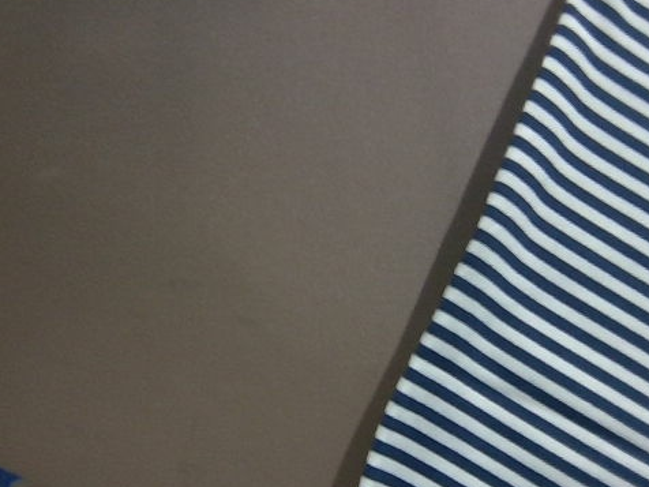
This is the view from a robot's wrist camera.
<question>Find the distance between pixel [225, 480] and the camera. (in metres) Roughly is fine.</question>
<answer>The camera sees pixel [225, 480] at a depth of 0.16 m.</answer>
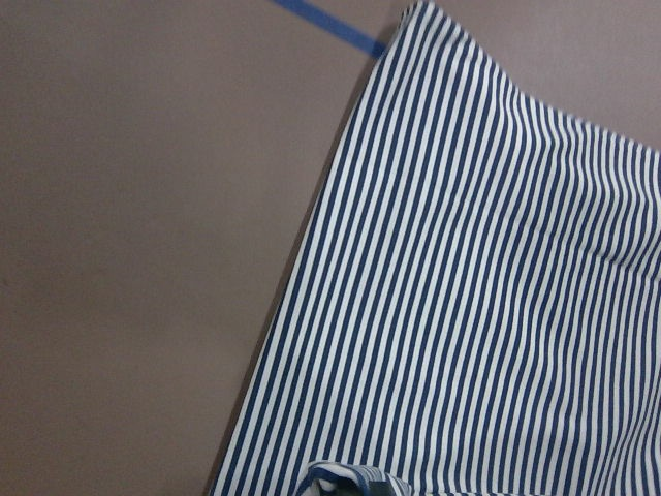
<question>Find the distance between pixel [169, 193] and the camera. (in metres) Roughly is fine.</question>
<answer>The camera sees pixel [169, 193] at a depth of 0.25 m.</answer>
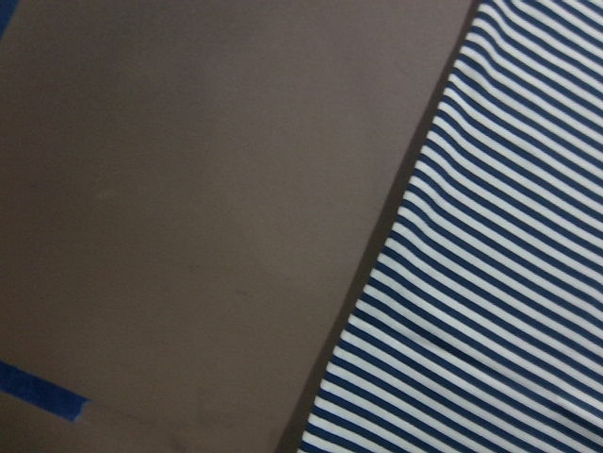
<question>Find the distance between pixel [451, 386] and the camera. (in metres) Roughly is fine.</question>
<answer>The camera sees pixel [451, 386] at a depth of 0.17 m.</answer>
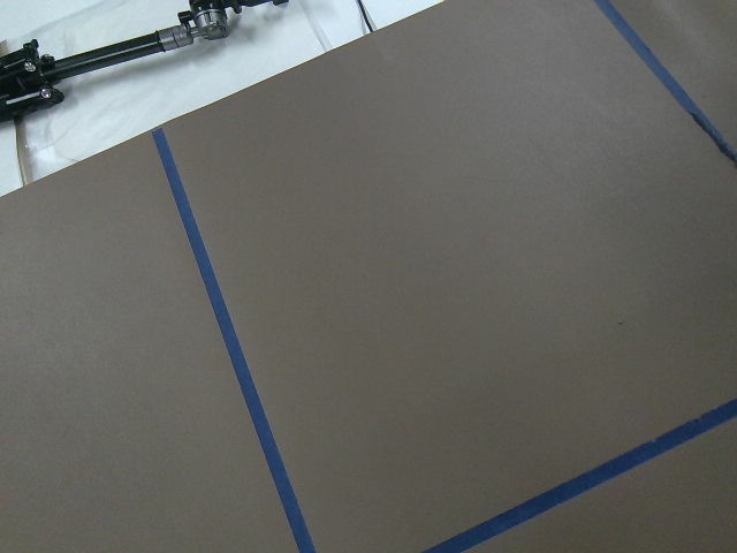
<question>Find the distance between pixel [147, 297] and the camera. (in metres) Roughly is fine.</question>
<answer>The camera sees pixel [147, 297] at a depth of 0.42 m.</answer>
